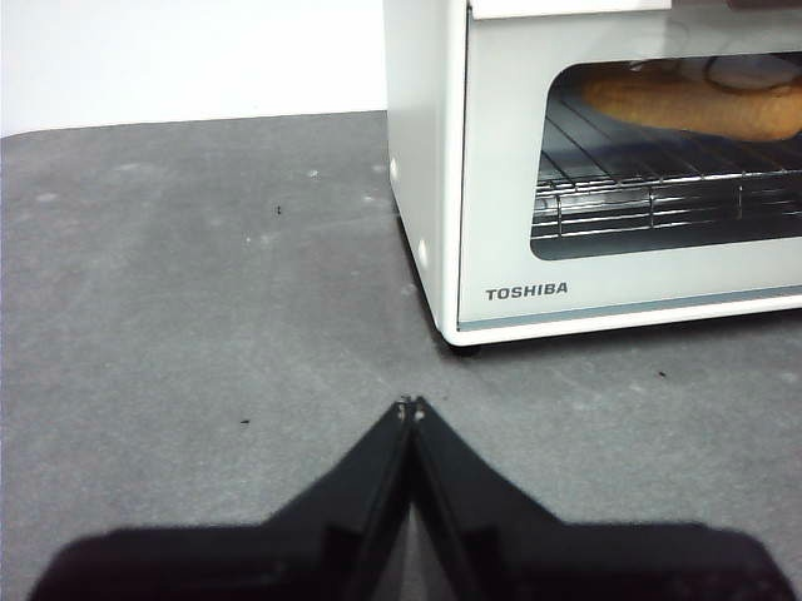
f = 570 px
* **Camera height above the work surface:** 20.7 cm
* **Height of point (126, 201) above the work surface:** 0.0 cm
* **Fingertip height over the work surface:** 11.2 cm
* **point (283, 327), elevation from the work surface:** 0.0 cm
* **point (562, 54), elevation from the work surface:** 15.8 cm
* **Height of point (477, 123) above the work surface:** 13.4 cm
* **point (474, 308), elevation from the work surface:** 4.4 cm
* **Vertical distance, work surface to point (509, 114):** 13.7 cm
